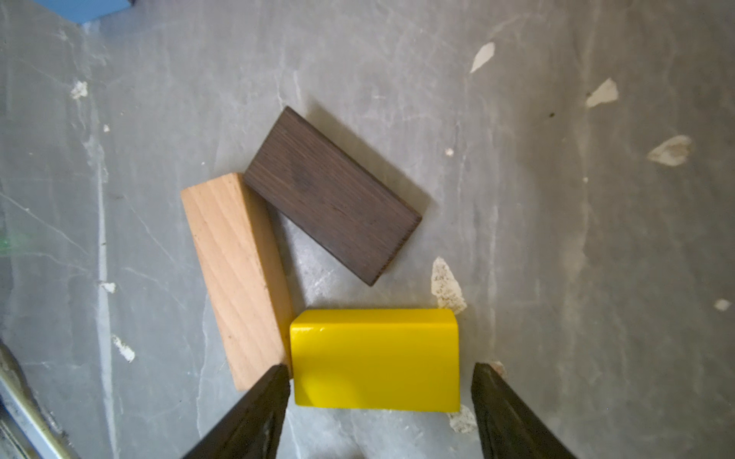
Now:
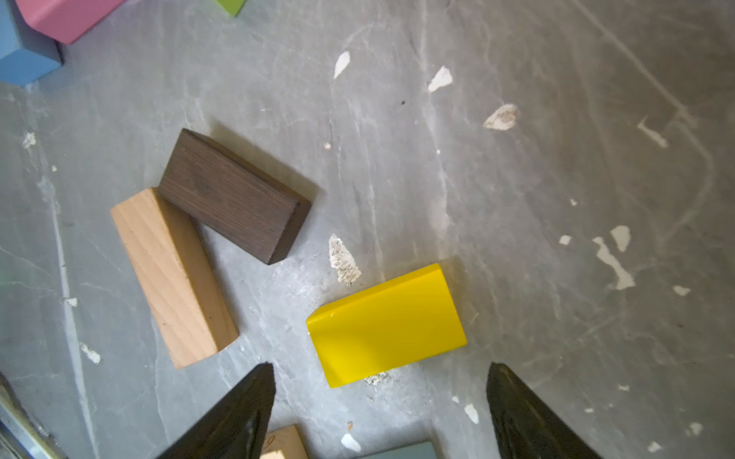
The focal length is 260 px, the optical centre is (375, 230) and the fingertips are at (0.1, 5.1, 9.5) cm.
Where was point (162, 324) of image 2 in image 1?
[227, 336]
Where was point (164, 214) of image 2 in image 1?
[247, 207]
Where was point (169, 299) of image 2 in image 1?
[241, 309]
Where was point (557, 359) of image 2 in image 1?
[686, 438]
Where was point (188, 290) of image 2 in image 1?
[265, 303]
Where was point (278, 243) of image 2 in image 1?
[387, 262]
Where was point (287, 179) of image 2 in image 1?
[393, 184]
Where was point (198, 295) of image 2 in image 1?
[275, 309]
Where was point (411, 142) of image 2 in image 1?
[554, 163]
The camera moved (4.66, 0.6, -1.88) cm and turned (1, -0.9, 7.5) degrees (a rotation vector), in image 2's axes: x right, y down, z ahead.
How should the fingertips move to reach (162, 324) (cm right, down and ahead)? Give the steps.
In image 1: (227, 336)
Lens distortion: small
With the camera's turn undone = (227, 336) rotated by (-1, 0.9, -7.5) degrees = (247, 359)
Shift in x = 247 - 162 = 85 px
Pixels from centre = 247 - 375 = -128 px
Depth = (focal length * move right - pixels from centre * move ahead) / shift = (260 * 4.66 - (-128) * (-1.88)) / 85 = (1211.6 - 240.64) / 85 = 970.96 / 85 = 11.4 cm
Right of the camera ≈ -9.4 cm
Down from the camera ≈ 3.8 cm
Offset = (right, down, depth) - fingertips = (-9.4, 3.8, 11.4) - (0.1, 5.1, 9.5) = (-9.5, -1.3, 1.9) cm
Between the fingers? no
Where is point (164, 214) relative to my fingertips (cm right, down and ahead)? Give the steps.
In image 1: (247, 207)
Lens distortion: small
With the camera's turn undone = (247, 207) rotated by (-1, 0.9, -7.5) degrees = (251, 228)
Shift in x = 251 - 164 = 87 px
Pixels from centre = 251 - 375 = -124 px
Depth = (focal length * move right - pixels from centre * move ahead) / shift = (260 * 4.66 - (-124) * (-1.88)) / 87 = (1211.6 - 233.12) / 87 = 978.48 / 87 = 11.2 cm
Right of the camera = (x - centre x) * depth / focal length = (164 - 375) * 11.2 / 260 = -9.1 cm
Down from the camera = (y - centre y) * depth / focal length = (214 - 230) * 11.2 / 260 = -0.7 cm
Offset = (right, down, depth) - fingertips = (-9.1, -0.7, 11.2) - (0.1, 5.1, 9.5) = (-9.2, -5.8, 1.7) cm
Between the fingers? no
